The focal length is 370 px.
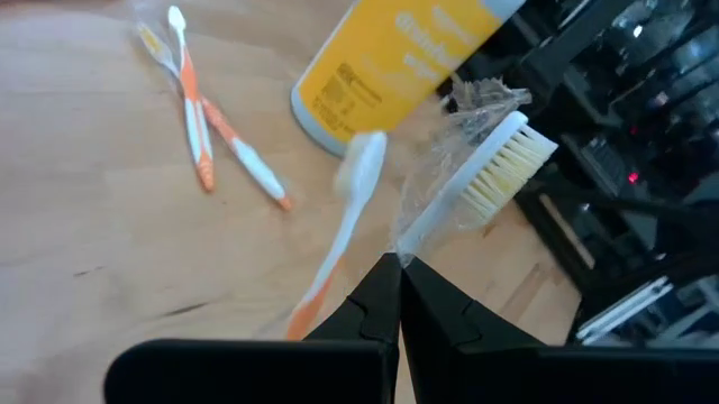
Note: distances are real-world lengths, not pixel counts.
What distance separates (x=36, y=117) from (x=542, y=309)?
54.5 cm

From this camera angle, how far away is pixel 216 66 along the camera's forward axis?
32.9 cm

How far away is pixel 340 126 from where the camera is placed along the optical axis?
0.344 m

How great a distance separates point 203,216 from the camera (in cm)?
24.2

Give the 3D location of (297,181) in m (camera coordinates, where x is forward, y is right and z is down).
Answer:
(0.316, -0.057, -0.021)

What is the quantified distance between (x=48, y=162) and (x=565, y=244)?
687mm

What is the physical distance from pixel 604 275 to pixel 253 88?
1.969 ft

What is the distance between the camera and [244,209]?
10.49 inches

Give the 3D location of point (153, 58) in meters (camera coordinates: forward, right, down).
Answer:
(0.286, -0.166, -0.117)

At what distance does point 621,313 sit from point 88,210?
62.5cm

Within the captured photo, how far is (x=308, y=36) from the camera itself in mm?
472

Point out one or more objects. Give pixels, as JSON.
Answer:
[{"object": "wrapped toothbrush", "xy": [478, 184]}]

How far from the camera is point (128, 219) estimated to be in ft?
0.690

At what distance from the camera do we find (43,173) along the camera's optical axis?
0.639 ft

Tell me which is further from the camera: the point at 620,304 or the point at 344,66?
the point at 620,304

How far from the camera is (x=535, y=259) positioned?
0.555 metres

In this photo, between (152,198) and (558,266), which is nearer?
(152,198)

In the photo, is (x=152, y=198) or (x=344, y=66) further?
(x=344, y=66)
